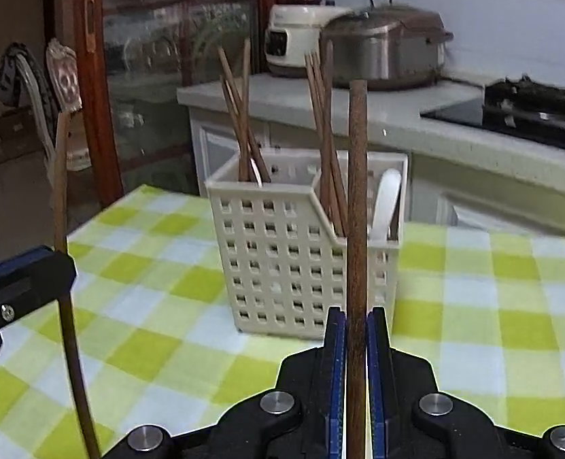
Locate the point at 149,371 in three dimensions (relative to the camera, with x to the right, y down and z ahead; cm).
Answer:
(-12.1, 12.4, 34.6)

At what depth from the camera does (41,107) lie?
194.0 cm

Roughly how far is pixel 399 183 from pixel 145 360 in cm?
27.5

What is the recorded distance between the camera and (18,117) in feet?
15.637

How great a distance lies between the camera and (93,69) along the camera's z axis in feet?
3.589

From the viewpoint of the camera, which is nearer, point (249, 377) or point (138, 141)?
point (249, 377)

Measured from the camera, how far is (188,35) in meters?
1.321

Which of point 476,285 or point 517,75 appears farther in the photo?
point 517,75

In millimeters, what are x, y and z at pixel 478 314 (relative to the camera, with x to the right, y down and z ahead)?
(190, 85, 374)

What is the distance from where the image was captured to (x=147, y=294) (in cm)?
45.1

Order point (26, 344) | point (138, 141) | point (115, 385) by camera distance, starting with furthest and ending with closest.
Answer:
point (138, 141) > point (26, 344) > point (115, 385)

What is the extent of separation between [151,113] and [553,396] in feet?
4.450

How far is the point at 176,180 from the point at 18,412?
49.61 inches

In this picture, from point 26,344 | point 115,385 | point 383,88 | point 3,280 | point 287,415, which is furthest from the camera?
point 383,88

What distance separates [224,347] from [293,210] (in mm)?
148

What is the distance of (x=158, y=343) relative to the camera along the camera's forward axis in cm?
37.8

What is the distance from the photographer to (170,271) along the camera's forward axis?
48.6 cm

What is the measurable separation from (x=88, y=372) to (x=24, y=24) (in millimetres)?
5685

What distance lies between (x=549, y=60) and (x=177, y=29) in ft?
3.820

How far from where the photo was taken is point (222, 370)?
0.344m

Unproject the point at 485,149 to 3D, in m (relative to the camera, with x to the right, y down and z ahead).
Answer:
(0.294, -0.118, 0.554)

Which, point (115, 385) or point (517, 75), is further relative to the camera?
point (517, 75)

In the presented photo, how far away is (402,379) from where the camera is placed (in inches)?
3.49
